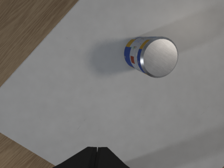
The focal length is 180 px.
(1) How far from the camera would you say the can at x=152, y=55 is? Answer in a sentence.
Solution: The can at x=152, y=55 sits about 30.8 cm away.
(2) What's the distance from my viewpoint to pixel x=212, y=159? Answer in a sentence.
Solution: I'd estimate 55.6 cm.
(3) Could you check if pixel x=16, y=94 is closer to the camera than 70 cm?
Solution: Yes
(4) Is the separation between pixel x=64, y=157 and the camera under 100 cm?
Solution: Yes
